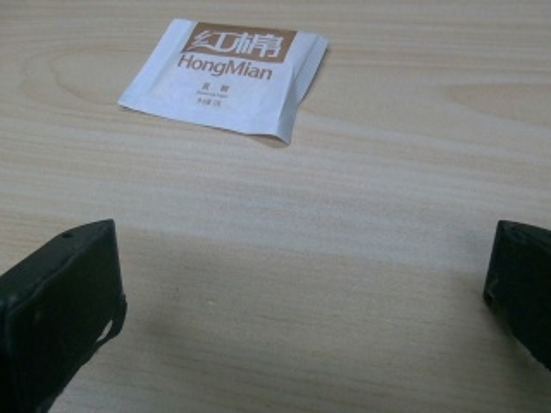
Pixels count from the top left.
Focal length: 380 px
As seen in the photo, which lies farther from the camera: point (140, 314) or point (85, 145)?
Point (85, 145)
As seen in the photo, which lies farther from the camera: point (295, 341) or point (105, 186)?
Point (105, 186)
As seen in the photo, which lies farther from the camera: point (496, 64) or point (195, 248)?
Point (496, 64)
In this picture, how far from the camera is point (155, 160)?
0.126m
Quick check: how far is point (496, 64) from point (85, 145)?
0.149m
